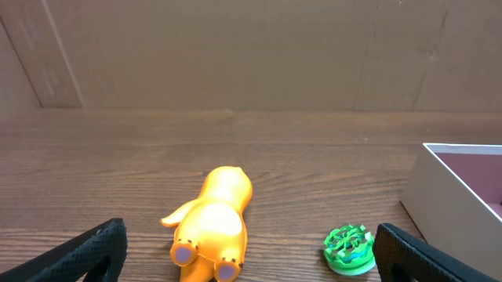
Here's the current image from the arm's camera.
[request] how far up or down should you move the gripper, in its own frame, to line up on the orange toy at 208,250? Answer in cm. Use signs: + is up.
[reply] -10.7
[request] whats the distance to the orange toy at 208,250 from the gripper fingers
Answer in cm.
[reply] 14.0
